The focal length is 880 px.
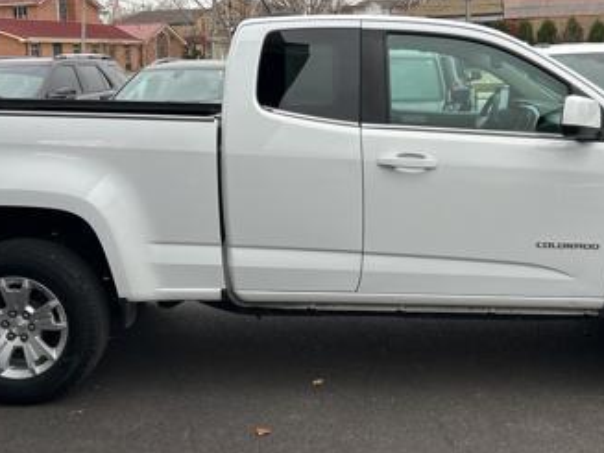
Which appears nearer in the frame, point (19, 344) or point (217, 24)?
point (19, 344)

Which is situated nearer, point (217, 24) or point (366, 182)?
point (366, 182)

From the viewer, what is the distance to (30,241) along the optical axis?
4.63m

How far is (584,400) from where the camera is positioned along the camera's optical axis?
15.2 ft

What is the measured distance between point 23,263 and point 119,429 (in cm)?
96

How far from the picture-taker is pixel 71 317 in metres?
4.57

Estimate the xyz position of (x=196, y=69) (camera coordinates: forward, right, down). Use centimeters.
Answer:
(1102, -132, -197)

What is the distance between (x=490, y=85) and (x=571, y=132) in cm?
47

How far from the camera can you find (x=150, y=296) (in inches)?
179

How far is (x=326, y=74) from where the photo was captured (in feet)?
14.6

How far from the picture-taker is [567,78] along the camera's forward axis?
4.31 meters

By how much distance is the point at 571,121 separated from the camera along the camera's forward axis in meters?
4.10

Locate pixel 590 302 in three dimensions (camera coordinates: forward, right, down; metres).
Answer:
(4.42, 1.45, 0.38)

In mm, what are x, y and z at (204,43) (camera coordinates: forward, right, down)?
(53013, -5902, -11053)

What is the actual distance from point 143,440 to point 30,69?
914 centimetres

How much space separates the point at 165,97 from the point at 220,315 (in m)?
5.08

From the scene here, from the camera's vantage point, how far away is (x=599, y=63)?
1042cm

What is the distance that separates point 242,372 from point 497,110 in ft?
6.87

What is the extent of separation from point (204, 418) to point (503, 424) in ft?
4.89

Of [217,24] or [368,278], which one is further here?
[217,24]

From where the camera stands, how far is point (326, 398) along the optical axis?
15.6 ft
